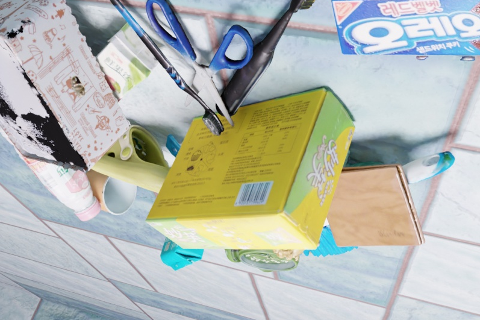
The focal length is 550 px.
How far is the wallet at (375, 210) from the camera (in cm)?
62.7
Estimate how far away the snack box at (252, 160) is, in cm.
61.7
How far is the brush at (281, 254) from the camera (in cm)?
73.8
